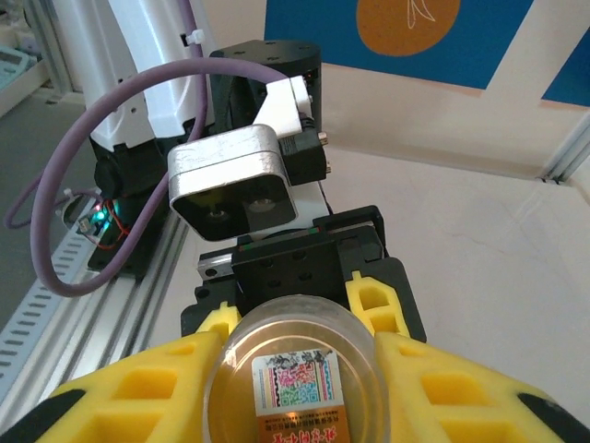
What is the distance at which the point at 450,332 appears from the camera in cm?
45.3

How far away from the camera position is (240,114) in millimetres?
202

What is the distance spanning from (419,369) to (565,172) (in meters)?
0.885

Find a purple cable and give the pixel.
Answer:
[120,101]

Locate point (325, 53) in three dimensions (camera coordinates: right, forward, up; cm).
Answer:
(5.7, 63.2, 29.3)

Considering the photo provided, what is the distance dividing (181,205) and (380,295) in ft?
0.288

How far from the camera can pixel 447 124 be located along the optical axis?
2.362ft

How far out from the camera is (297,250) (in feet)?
0.558

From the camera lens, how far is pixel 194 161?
12.7 centimetres

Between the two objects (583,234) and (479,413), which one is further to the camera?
(583,234)

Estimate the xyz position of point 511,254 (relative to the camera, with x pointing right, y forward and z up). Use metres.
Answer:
(0.342, 0.564, -0.051)

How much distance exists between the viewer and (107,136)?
1.178 feet

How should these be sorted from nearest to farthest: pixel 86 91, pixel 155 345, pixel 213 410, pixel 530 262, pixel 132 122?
pixel 213 410, pixel 86 91, pixel 132 122, pixel 155 345, pixel 530 262

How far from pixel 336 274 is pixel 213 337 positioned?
0.098 meters

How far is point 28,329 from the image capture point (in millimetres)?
384

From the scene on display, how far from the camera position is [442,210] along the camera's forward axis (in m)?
0.612

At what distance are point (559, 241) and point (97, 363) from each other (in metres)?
0.695

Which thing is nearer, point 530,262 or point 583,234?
point 530,262
